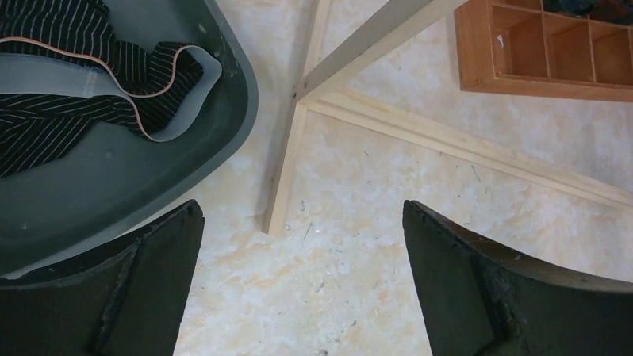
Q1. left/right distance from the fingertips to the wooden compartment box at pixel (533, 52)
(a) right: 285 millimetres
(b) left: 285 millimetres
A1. a

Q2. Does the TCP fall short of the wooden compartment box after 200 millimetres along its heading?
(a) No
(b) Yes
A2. b

